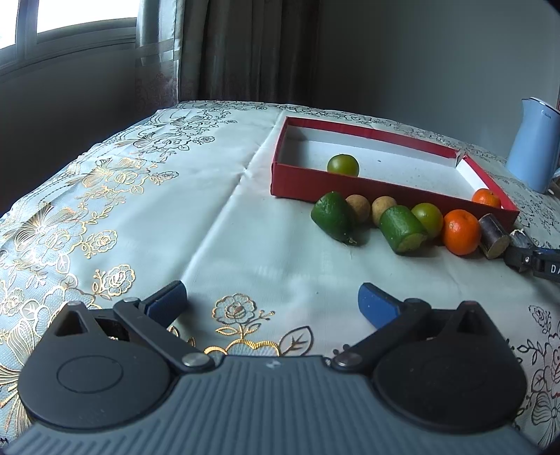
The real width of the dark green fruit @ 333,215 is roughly 3.6 centimeters.
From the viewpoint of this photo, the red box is 33.2 centimeters away.
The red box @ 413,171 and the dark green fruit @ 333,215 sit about 21.8 centimeters from each other.
